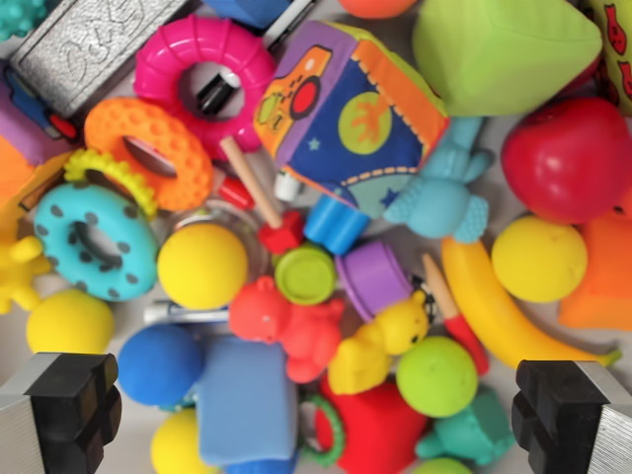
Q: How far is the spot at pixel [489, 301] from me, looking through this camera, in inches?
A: The spot at pixel [489, 301] sits about 14.5 in away.
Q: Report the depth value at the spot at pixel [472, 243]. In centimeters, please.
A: The spot at pixel [472, 243] sits about 36.1 cm away.
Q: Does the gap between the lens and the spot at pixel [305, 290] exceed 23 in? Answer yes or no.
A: No
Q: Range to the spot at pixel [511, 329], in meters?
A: 0.375 m, roughly.
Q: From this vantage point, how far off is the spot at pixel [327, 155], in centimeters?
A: Close to 27.2 cm.
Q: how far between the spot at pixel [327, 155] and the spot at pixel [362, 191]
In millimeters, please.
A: It comes to 33 mm.
